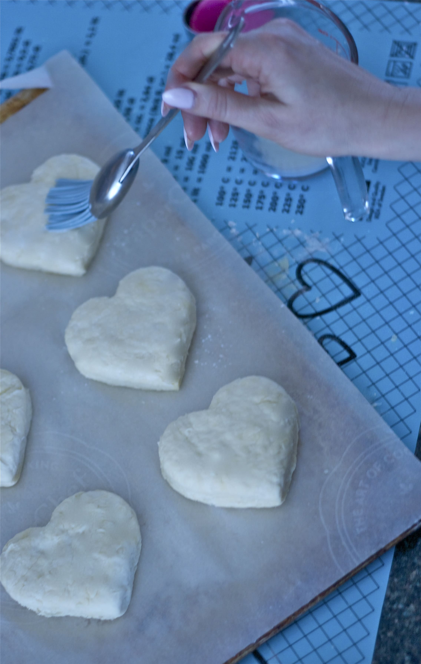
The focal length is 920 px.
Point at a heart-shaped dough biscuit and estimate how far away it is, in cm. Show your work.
Location: (235, 446)
Opposite edges: (171, 485), (296, 409)
Apparent size = sqrt((296 - 171)^2 + (485 - 409)^2) = 146 px
Physical size ≈ 8.0 cm
Depth = focal length * physical size / apparent size = 920 * 8.0 / 146 = 50.4 cm
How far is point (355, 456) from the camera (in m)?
0.507
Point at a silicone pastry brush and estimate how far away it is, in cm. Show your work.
Location: (117, 169)
Opposite edges: (55, 229), (243, 18)
Apparent size = sqrt((243 - 55)^2 + (229 - 18)^2) = 283 px
Physical size ≈ 16.9 cm
Depth = focal length * physical size / apparent size = 920 * 16.9 / 283 = 54.9 cm
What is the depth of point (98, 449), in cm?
52.5
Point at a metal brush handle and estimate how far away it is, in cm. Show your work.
Location: (197, 80)
Opposite edges: (119, 180), (243, 17)
Apparent size = sqrt((243 - 119)^2 + (180 - 17)^2) = 205 px
Physical size ≈ 11.1 cm
Depth = focal length * physical size / apparent size = 920 * 11.1 / 205 = 49.8 cm
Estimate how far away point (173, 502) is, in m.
0.511
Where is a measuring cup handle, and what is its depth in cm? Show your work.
Location: (350, 186)
Opposite edges: (341, 157), (360, 220)
Apparent size = sqrt((360 - 341)^2 + (220 - 157)^2) = 66 px
Physical size ≈ 3.8 cm
Depth = focal length * physical size / apparent size = 920 * 3.8 / 66 = 53.0 cm
